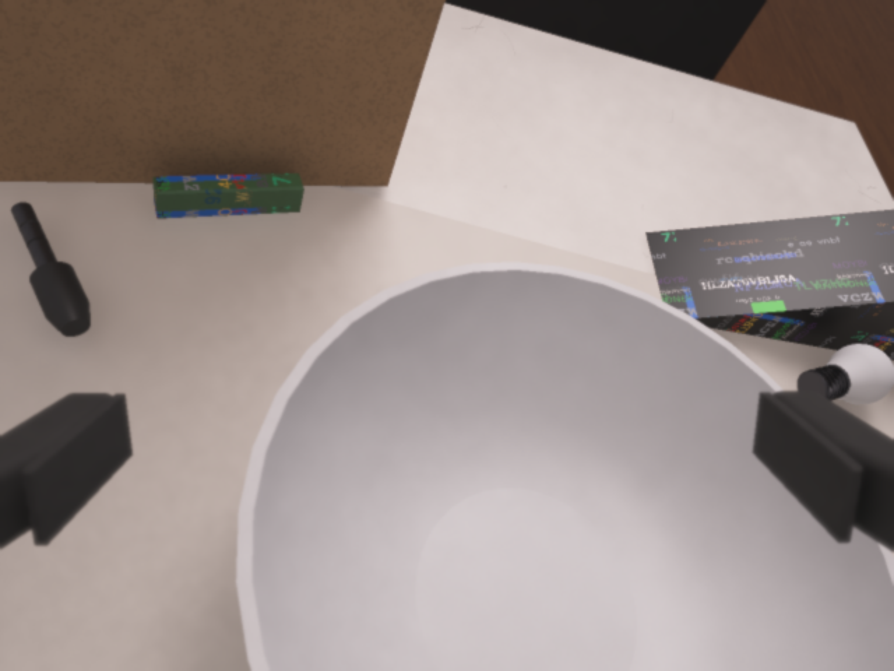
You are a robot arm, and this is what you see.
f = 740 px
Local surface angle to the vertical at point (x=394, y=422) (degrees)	47
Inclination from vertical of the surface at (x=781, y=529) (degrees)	34
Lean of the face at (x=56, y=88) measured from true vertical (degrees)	0
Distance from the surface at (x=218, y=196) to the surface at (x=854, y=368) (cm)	24.8
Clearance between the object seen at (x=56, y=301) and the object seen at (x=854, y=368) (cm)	25.6
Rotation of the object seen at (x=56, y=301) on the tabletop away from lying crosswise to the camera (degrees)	56
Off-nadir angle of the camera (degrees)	40
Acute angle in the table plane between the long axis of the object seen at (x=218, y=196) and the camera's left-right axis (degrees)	20
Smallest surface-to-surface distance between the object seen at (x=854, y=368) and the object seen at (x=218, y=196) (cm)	20.4
